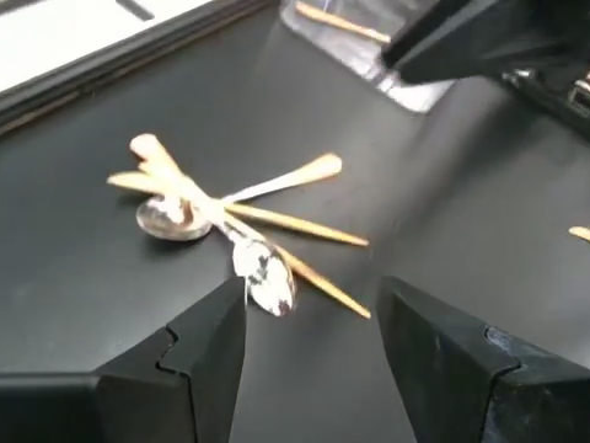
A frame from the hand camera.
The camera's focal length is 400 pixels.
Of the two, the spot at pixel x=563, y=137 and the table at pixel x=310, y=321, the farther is the spot at pixel x=563, y=137.
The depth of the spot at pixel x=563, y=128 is 21.7 in.
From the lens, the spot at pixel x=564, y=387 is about 1.9 in away.
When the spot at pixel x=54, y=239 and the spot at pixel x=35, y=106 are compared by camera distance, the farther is the spot at pixel x=35, y=106.
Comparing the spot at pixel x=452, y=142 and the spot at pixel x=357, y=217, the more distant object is the spot at pixel x=452, y=142.
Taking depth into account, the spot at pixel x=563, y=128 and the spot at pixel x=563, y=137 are 0.7 in apart.
